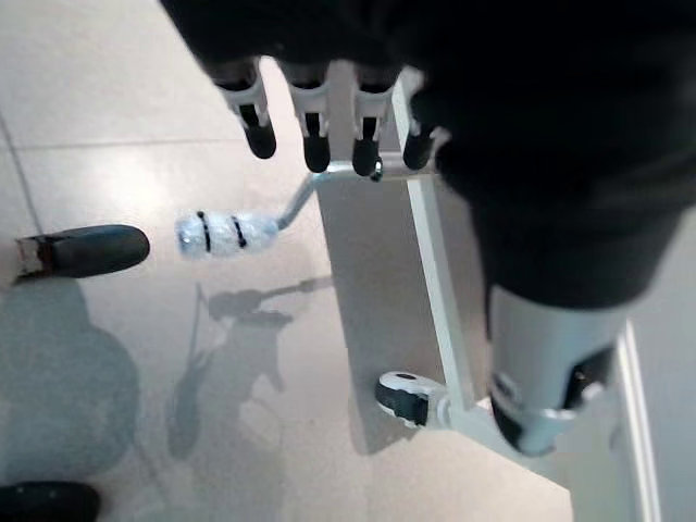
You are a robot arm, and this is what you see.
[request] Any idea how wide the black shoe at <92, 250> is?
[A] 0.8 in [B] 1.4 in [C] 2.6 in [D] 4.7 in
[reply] C
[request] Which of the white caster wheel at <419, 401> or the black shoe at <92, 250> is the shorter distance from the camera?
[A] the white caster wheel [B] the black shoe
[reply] B
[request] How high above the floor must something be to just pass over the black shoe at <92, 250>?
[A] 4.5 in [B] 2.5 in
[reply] B
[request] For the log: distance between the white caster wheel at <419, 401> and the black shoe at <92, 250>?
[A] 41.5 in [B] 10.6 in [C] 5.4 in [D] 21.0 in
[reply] D
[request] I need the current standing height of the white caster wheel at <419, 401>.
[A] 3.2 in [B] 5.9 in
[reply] B
